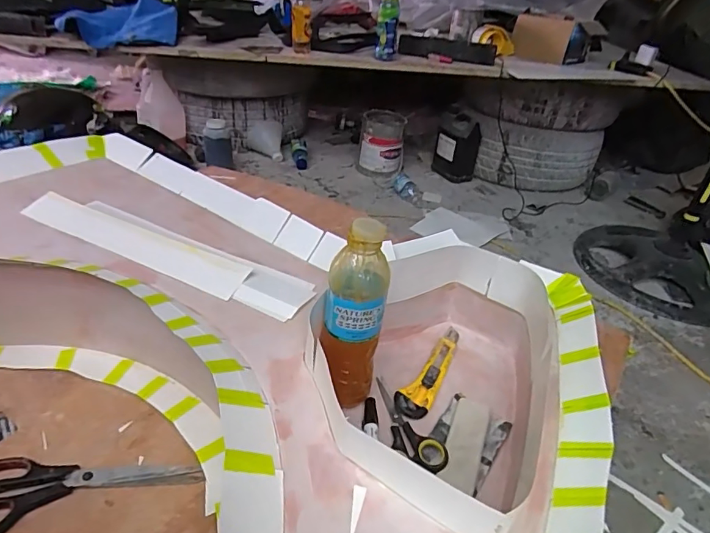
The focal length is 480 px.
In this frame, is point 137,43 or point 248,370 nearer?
point 248,370

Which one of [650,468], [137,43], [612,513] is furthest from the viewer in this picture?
[137,43]

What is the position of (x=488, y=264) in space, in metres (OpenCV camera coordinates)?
(0.168, -0.002, 0.606)

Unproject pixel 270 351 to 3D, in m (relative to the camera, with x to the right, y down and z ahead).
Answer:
(-0.086, 0.086, 0.490)

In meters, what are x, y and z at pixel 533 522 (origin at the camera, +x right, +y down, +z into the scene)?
(0.135, 0.192, 0.364)

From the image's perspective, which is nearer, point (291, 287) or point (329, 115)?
point (291, 287)

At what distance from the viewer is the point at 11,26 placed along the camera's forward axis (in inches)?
59.79

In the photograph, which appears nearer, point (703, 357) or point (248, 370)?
point (248, 370)

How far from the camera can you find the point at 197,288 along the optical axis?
565 millimetres

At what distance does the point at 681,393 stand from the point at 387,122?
4.074ft

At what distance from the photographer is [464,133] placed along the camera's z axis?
70.53 inches

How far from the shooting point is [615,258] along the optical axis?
145.0 centimetres

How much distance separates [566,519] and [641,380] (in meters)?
0.85

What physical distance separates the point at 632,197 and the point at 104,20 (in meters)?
2.02

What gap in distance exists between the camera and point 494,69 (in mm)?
1507

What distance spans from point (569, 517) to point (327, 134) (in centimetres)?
202.8

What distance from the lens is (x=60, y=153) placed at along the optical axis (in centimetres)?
80.0

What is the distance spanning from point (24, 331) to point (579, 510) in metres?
0.67

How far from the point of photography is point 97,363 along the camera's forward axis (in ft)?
2.06

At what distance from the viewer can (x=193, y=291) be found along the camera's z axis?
0.56 metres

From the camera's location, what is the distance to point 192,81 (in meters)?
1.72

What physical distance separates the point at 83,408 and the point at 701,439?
1.07 metres

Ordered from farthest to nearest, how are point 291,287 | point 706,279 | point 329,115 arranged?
point 329,115
point 706,279
point 291,287
